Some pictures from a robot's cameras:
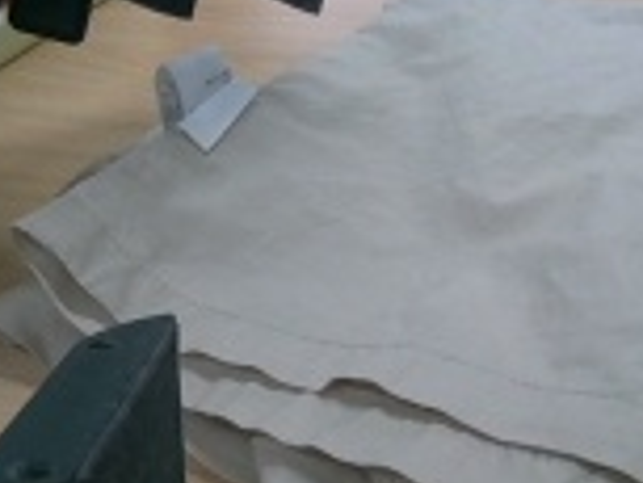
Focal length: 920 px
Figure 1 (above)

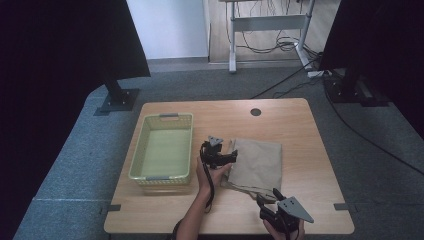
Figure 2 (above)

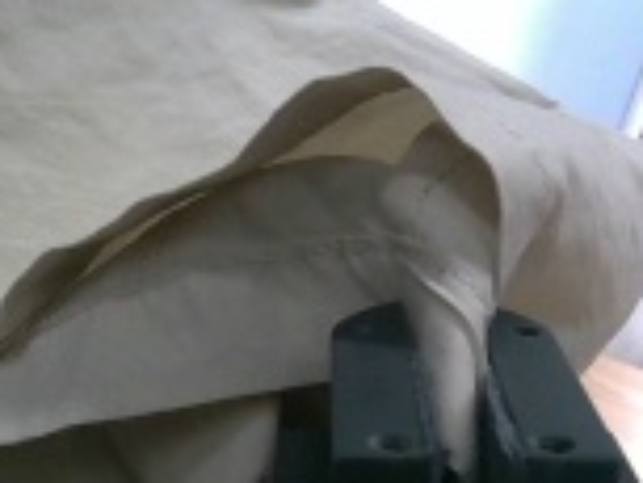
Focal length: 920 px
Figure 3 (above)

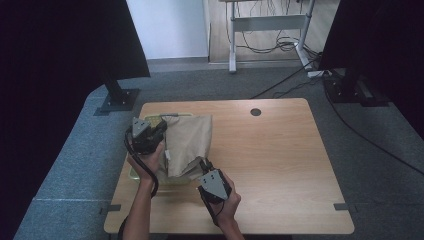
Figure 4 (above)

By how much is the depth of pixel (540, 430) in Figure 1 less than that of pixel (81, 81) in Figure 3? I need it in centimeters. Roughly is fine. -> 7 cm.
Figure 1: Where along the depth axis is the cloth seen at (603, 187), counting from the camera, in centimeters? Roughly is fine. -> About 21 cm.
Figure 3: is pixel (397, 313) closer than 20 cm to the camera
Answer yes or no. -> Yes.
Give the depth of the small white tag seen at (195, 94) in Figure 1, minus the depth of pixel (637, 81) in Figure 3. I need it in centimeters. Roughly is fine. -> -148 cm.
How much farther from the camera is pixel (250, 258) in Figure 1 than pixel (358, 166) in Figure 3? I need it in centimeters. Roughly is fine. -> 11 cm.
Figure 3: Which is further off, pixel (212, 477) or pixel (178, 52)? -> Pixel (178, 52).
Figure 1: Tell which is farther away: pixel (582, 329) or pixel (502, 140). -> Pixel (502, 140).
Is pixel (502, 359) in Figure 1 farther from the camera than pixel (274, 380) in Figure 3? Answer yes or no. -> Yes.
